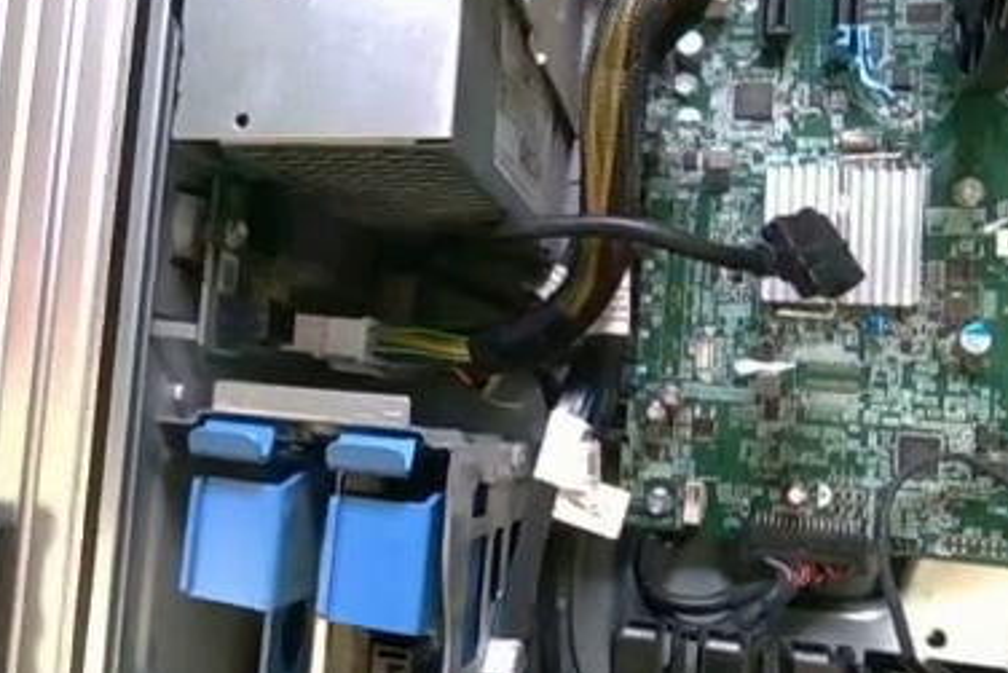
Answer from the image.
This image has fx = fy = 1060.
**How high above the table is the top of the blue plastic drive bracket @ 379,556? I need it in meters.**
0.157 meters

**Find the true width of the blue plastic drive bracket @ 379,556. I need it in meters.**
0.023 meters

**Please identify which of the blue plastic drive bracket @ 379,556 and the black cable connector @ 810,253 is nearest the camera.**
the blue plastic drive bracket

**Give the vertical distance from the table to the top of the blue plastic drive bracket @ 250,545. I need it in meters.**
0.158 meters

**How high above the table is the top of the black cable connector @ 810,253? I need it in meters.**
0.081 meters

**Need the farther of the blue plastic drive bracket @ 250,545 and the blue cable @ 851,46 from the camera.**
the blue cable

